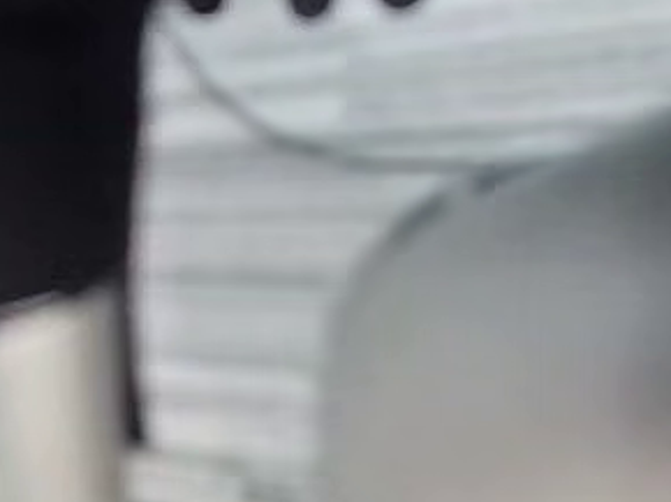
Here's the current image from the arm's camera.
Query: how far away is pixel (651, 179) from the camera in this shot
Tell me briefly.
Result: Pixel (651, 179) lies at roughly 0.157 m from the camera.
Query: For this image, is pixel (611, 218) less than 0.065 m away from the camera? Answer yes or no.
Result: no
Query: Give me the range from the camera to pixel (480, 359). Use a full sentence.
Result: From where the picture was taken, pixel (480, 359) is about 0.175 m away.
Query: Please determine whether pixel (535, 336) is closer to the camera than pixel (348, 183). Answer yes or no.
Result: yes
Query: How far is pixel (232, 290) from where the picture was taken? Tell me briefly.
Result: The image puts pixel (232, 290) at a depth of 0.624 m.
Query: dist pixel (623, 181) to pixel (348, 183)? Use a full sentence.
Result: A string stretched from pixel (623, 181) to pixel (348, 183) would measure 0.456 m.
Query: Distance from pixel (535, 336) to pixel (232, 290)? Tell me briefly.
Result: As the crow flies, pixel (232, 290) to pixel (535, 336) is 0.479 m.
